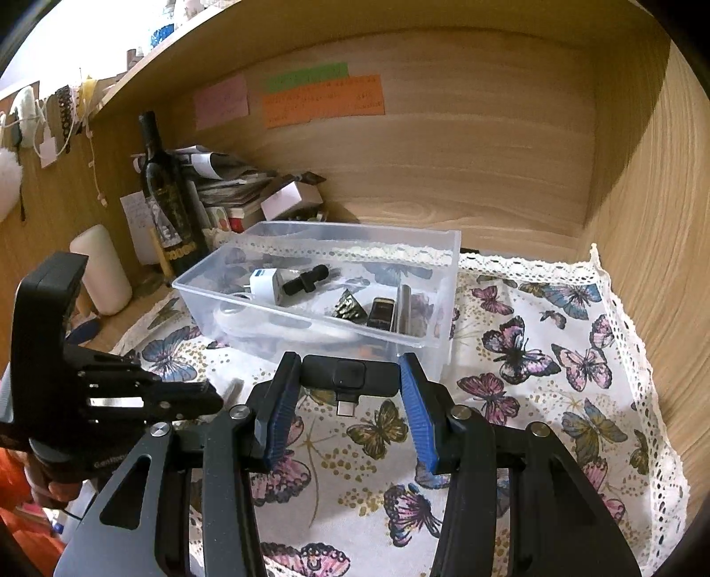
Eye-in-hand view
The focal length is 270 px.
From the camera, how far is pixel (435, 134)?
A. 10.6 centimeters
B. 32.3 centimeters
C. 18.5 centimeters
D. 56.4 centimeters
B.
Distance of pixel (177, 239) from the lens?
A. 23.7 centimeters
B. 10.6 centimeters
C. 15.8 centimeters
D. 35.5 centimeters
D.
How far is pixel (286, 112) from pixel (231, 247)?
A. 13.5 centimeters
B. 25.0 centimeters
B.
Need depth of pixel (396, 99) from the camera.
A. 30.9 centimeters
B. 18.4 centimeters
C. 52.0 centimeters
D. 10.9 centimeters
A.
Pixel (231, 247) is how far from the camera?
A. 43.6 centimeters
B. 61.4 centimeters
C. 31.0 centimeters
C.
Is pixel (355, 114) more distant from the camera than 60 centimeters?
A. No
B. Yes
A.
